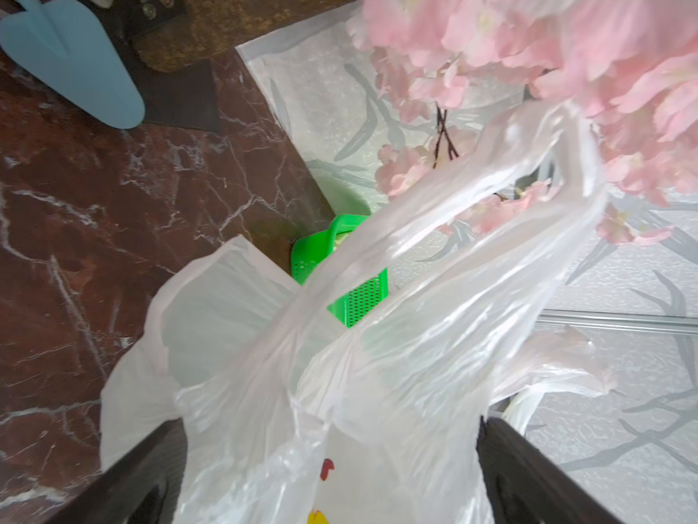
[request] If you swept your gaze across the photo from one side edge to the other, which edge, left or right, should you start from to reach the blue trowel as early as possible?
[reply] Left
[request] Holding the blue trowel still, which way must the gripper be shifted, right or left as the camera sees it, to end up at the blue trowel?
[reply] Left
